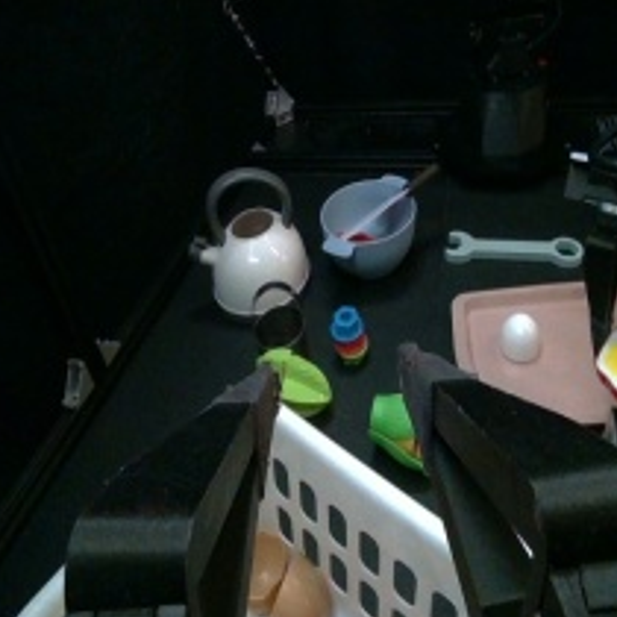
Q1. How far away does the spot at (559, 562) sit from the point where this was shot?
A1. I'd estimate 59 mm.

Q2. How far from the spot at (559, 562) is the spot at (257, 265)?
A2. About 543 mm.

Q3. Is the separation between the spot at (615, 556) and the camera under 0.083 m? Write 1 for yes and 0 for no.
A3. 1

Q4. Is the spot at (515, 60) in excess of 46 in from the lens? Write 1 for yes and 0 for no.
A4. 0

